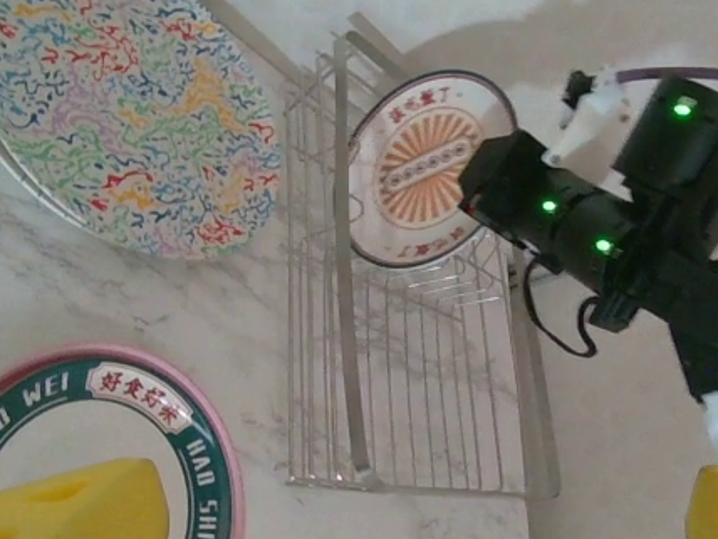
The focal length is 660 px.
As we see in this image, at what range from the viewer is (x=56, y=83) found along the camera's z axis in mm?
461

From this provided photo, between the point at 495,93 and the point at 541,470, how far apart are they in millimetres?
544

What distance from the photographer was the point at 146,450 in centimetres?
42.5

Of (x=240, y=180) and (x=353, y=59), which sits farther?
(x=353, y=59)

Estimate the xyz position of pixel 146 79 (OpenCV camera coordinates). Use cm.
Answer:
(-16.1, -14.5, 52.4)

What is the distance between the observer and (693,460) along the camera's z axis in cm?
74.5

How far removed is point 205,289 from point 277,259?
3.56 inches

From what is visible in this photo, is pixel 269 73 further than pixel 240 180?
Yes

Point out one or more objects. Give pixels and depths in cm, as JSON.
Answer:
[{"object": "orange-centred plate", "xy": [426, 170], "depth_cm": 57.6}]

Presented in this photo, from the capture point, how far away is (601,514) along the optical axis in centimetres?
79.3

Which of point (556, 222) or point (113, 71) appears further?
point (113, 71)

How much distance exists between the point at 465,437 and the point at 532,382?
0.232m

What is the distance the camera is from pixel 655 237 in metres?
0.347

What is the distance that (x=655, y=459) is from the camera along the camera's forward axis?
2.547ft

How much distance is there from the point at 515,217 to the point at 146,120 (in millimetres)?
284

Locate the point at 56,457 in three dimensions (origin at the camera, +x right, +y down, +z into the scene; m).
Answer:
(-0.169, 0.106, 0.381)

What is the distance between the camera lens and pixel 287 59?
673mm

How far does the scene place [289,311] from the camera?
588 mm
